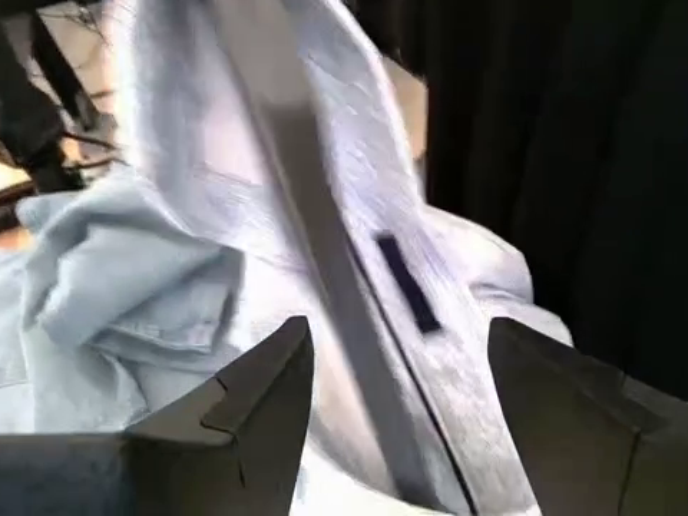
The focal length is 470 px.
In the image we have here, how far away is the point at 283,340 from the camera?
3.45 inches

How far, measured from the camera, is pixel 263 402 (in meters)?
0.065

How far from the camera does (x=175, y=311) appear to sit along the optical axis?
48.1 centimetres

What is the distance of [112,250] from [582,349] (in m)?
0.488

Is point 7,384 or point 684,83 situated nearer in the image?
point 684,83

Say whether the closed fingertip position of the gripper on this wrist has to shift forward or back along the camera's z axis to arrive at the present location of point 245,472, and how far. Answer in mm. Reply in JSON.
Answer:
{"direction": "back", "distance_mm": 50}

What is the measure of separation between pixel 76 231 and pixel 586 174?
0.494 metres

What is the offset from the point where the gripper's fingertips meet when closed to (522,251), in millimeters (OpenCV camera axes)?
(177, -26, 379)

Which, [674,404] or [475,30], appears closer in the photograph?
[674,404]

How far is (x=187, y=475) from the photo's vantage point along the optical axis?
0.043m

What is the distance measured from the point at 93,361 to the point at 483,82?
0.471 metres

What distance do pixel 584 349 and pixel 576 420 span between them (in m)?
0.457

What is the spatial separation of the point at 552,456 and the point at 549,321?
37.9 cm

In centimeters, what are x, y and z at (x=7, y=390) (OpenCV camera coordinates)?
(-33.5, 13.3, 47.1)

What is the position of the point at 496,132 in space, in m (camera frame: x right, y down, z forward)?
(0.157, -0.129, 0.467)

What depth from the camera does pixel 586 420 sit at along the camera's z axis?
6.7 cm

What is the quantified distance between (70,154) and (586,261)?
2.378 ft

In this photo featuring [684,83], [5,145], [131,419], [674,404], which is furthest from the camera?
[5,145]

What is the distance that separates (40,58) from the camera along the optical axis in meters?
1.282

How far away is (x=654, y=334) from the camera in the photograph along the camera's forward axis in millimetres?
402

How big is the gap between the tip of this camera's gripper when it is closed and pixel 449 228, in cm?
38.7

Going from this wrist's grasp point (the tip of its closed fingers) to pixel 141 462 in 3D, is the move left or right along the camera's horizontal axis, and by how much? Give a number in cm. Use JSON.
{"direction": "left", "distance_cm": 3.0}

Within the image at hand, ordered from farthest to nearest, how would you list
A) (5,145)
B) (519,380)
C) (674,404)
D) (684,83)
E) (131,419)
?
(5,145) → (131,419) → (684,83) → (519,380) → (674,404)

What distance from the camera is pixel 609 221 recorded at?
1.272 ft

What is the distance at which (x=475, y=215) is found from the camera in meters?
0.545

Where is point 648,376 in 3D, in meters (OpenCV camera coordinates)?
(0.292, 0.113, 0.427)
